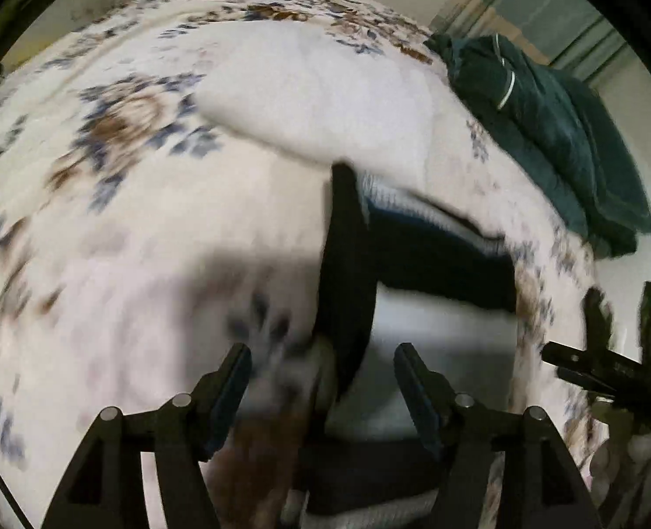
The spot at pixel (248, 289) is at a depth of 18.2 cm.
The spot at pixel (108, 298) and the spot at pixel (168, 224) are 7.1 cm apart.
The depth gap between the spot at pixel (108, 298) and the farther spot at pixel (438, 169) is 17.4 cm.
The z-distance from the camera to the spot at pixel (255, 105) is 20.9 cm.
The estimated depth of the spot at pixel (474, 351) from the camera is 18.9 cm.
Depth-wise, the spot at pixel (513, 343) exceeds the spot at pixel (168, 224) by 3.3 cm.
